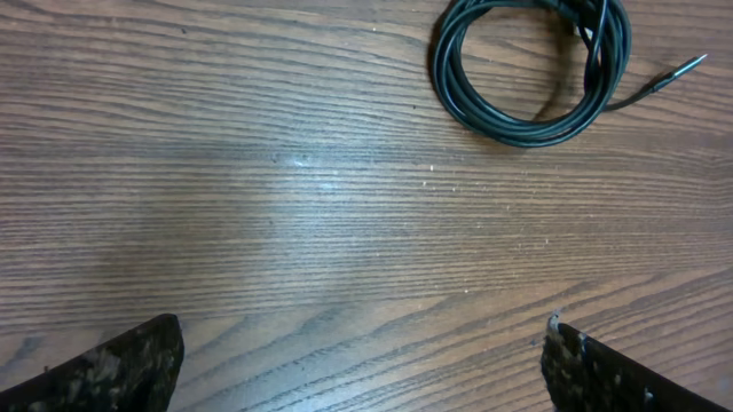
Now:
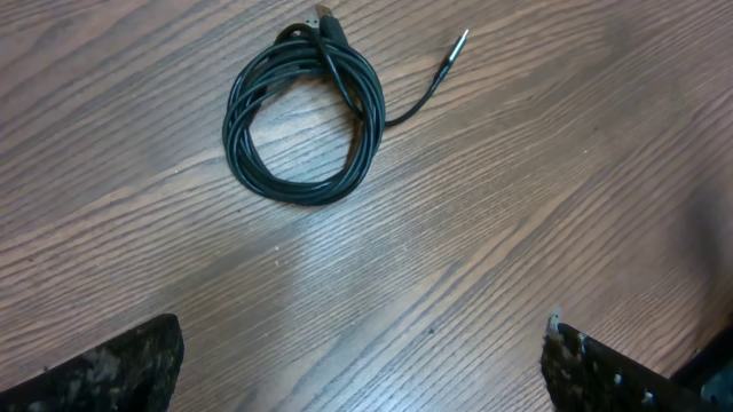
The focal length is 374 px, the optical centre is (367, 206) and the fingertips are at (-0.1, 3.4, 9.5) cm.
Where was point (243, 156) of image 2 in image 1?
[454, 50]
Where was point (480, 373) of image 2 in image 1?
out of view
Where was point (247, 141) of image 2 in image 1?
[460, 41]
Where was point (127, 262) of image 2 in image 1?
[279, 93]
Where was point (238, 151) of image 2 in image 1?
[453, 45]
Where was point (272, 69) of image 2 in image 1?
out of view
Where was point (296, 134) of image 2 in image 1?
[500, 64]
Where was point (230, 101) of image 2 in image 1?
out of view
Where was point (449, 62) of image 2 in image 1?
[672, 77]
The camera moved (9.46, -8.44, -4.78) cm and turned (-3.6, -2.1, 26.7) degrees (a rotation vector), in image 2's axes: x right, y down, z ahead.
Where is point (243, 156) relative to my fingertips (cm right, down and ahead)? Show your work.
Match in image 1: (454, 50)
Lens distortion: small
With the camera's turn undone = (454, 50) rotated by (3.6, 2.1, -26.7) degrees = (383, -5)
Shift in y = -5 − 156 = -161 px
Pixels from centre = -5 − 206 = -211 px
Depth = (focal length × move down − pixels from centre × move ahead) / shift = (374 × (-8.44) − (-211) × (-4.78)) / (-161) = (-3156.56 − 1008.58) / (-161) = -4165.14 / (-161) = 25.9 cm
Right of the camera = (x − centre x) × depth / focal length = (243 − 367) × 25.9 / 374 = -8.6 cm
Down from the camera = (y − centre y) × depth / focal length = (156 − 206) × 25.9 / 374 = -3.5 cm
From the fingertips = (right, down, depth) − fingertips = (-8.6, -3.5, 25.9) − (-0.1, 3.4, 9.5) = (-8.5, -6.9, 16.4) cm
Between the fingers? no
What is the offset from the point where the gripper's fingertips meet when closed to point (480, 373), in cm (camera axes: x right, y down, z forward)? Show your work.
Match in image 1: out of view, so can't triangulate
Depth ≈ 30.2 cm
Right of the camera = (x − centre x) × depth / focal length = (480 − 367) × 30.2 / 374 = 9.1 cm
Down from the camera = (y − centre y) × depth / focal length = (373 − 206) × 30.2 / 374 = 13.5 cm
From the fingertips = (right, down, depth) − fingertips = (9.1, 13.5, 30.2) − (-0.1, 3.4, 9.5) = (9.2, 10.1, 20.7) cm
Between the fingers? no
